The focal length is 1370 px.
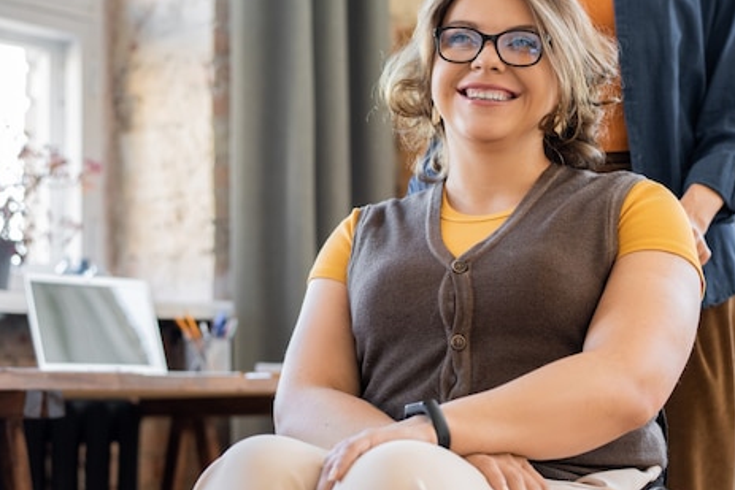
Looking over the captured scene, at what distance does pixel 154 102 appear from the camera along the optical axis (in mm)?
3398

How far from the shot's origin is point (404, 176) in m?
3.64

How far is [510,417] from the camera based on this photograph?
1366 mm

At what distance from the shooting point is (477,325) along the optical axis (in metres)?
1.48

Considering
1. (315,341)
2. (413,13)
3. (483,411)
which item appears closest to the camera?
(483,411)

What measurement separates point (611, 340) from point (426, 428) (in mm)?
220

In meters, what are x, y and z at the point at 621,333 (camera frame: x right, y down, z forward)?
(0.26, 0.09, 1.41)

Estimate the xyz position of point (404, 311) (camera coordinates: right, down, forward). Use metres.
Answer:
(0.04, 0.07, 1.54)

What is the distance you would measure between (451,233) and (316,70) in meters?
1.80

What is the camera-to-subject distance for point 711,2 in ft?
6.27

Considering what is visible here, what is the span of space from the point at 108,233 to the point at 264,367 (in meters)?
0.79

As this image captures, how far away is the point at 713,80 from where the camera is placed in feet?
6.17

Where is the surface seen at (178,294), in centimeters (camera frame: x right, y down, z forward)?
(-45, 12, 332)

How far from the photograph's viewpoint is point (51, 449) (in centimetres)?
286

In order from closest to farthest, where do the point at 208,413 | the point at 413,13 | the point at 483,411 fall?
the point at 483,411, the point at 208,413, the point at 413,13

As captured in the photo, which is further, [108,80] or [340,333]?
[108,80]

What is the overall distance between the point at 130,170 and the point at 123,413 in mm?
685

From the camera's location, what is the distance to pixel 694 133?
1.90m

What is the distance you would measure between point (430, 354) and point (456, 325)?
0.17 ft

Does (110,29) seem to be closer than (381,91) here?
No

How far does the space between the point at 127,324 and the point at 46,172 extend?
0.58 metres

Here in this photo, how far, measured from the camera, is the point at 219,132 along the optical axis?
332 cm
